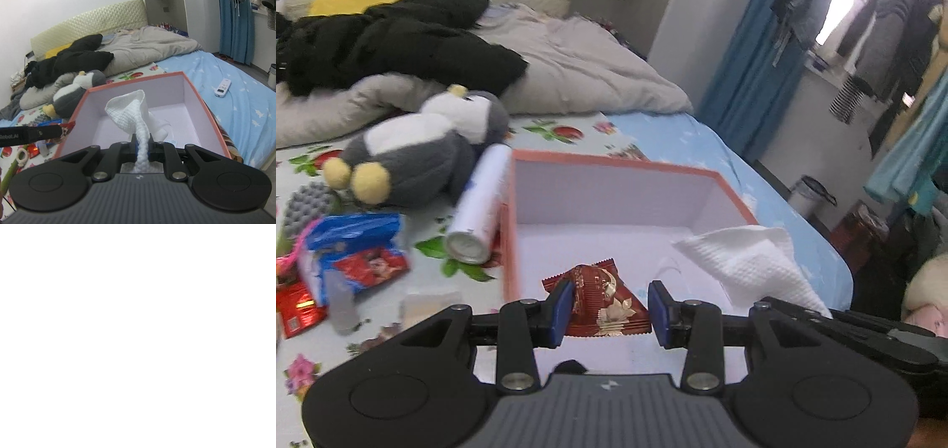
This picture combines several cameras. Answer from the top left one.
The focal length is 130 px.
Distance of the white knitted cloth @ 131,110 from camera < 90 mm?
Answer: no
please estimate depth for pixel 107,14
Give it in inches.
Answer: 58.2 in
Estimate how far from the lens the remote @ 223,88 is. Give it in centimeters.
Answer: 43.2 cm
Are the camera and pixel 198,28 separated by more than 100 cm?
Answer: yes
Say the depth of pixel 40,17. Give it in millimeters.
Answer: 1215 mm
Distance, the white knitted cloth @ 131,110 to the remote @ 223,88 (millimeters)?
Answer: 446 mm
